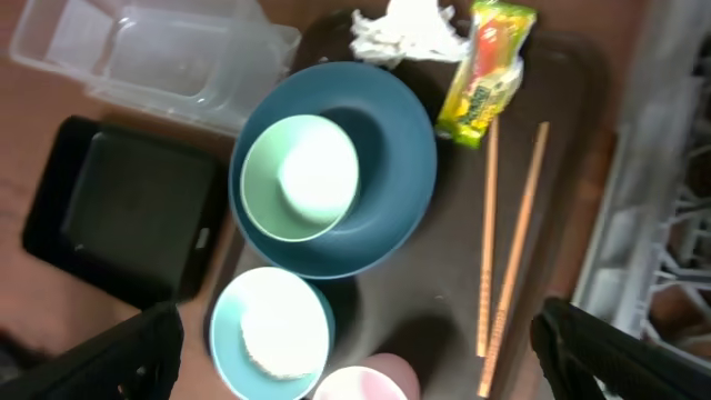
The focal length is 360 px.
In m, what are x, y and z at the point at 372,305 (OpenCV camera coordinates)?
(0.019, 0.100, 0.338)

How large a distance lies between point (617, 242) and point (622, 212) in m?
0.02

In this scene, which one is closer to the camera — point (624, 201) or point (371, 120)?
point (624, 201)

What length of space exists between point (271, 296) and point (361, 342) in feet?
0.31

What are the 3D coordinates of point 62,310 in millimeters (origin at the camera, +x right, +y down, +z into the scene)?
(-380, 148, 469)

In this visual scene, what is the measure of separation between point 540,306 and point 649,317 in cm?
7.3

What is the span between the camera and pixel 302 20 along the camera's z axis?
16.43 inches

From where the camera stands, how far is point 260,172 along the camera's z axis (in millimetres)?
363

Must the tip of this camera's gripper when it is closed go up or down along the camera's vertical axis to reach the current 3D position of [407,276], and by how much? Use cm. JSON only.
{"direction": "down", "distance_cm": 3.7}

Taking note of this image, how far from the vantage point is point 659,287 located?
26.0 cm

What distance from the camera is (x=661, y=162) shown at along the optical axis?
0.21 meters

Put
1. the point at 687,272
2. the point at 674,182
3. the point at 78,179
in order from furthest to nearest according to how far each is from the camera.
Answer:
the point at 78,179, the point at 687,272, the point at 674,182

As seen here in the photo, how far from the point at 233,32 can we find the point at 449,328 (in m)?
0.32

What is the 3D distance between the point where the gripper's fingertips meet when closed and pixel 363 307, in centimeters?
25.5

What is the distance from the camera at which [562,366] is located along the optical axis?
0.275ft

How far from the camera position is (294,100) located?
0.36 m

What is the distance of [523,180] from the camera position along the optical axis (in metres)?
0.31

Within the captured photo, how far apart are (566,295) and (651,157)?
12.2 cm

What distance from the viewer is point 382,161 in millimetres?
356

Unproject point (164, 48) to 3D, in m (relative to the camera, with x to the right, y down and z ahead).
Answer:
(-0.252, -0.202, 0.482)

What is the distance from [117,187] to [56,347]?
221 millimetres

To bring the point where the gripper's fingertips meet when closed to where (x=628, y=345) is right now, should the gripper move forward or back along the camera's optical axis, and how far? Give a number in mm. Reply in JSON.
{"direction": "back", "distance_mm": 25}

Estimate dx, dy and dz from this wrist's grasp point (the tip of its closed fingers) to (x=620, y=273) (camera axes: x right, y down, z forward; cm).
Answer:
(16.7, 1.2, 12.7)

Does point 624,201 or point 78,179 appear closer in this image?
point 624,201

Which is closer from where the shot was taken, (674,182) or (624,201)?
(674,182)

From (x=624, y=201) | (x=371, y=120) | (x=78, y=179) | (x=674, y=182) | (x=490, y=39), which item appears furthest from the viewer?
(x=78, y=179)

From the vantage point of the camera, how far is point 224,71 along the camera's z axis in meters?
0.32
